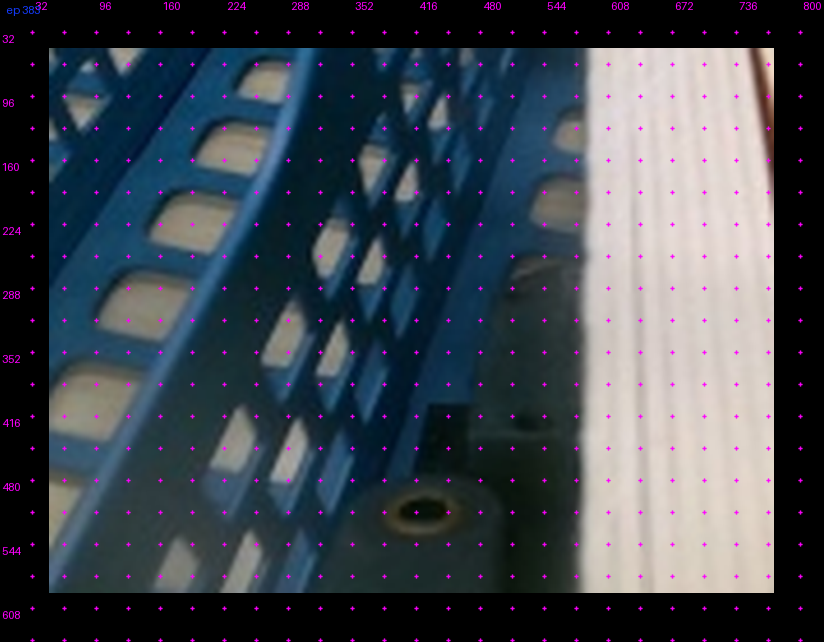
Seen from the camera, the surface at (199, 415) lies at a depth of 12 cm.
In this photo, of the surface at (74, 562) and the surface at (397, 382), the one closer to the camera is the surface at (74, 562).
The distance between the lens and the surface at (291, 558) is 16 cm.
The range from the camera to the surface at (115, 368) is 22 cm.
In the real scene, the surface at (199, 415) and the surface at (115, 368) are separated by 10 cm, point to point.
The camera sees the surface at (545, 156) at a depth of 23 cm.
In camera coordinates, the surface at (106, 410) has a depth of 21 cm.
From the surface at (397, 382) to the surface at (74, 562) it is 10 cm.
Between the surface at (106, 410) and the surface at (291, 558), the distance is 7 cm.
